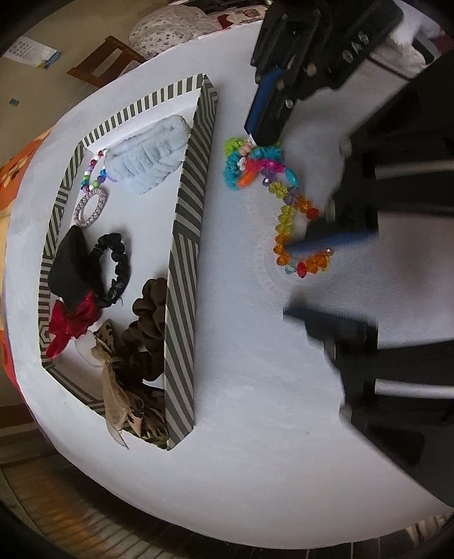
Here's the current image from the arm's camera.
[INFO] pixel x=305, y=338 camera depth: 5 inches
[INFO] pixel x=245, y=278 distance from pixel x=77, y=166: 12 inches
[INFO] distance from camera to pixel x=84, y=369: 7 inches
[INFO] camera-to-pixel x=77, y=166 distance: 9 inches
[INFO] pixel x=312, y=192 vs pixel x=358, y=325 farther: pixel x=312, y=192
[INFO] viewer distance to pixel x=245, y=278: 5 inches
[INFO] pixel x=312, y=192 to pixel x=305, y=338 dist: 4 inches
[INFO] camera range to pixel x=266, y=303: 5 inches
